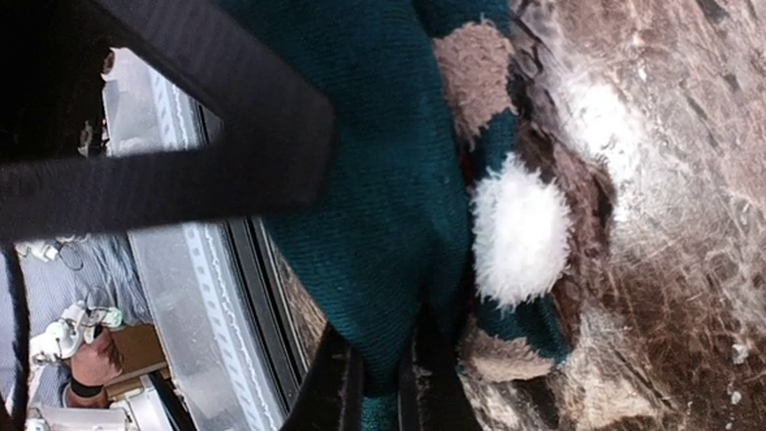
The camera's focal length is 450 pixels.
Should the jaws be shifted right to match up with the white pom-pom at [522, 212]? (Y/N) Y
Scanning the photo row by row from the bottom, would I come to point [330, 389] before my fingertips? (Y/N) Y
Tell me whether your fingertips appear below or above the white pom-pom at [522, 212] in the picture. below
